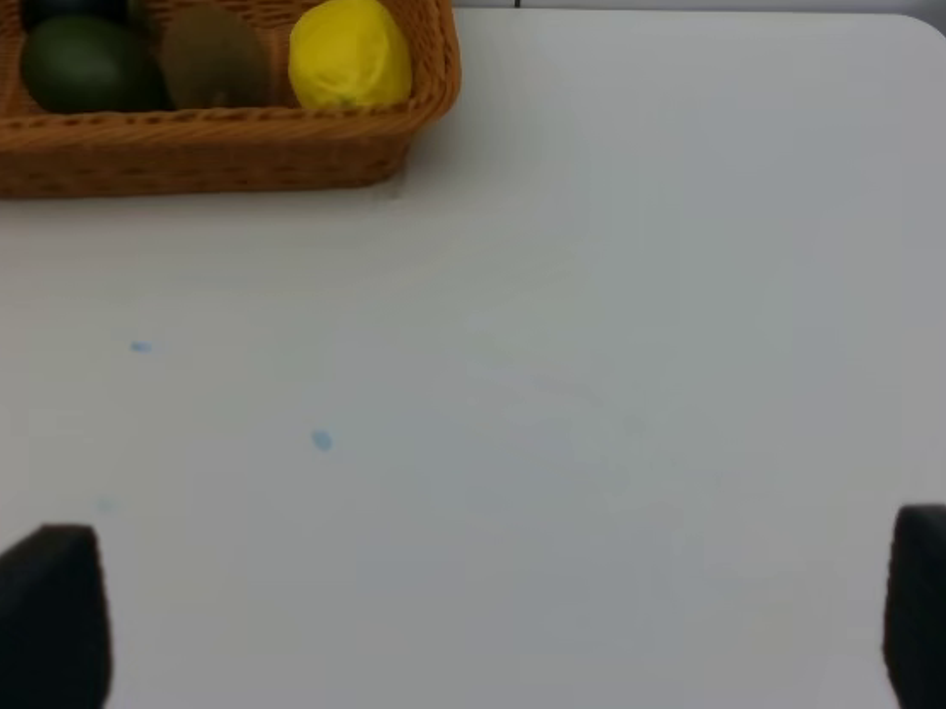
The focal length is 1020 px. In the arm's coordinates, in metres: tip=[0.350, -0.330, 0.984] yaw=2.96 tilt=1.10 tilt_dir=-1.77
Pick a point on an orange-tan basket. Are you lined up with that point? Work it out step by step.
Orange-tan basket: pixel (195, 147)
Going straight down, the gripper lands: below the picture
Offset right in the picture ~ -0.112 m
Offset up in the picture ~ 0.285 m
Picture right, in the arm's axes = (cos(yaw), sin(yaw)) = (cos(2.96), sin(2.96)) = (-0.984, 0.181)
Picture up, in the arm's axes = (-sin(yaw), cos(yaw)) = (-0.181, -0.984)
Move = offset right * picture right + offset up * picture up = -0.112 * (-0.984, 0.181) + 0.285 * (-0.181, -0.984) = (0.059, -0.301) m
Target = tip + move = (0.350, -0.330) + (0.059, -0.301) = (0.409, -0.631) m
Distance to move = sqrt(0.059**2 + (-0.301)**2) = 0.307 m
Lined up (within 0.02 m)? 0.307 >= 0.02, so no
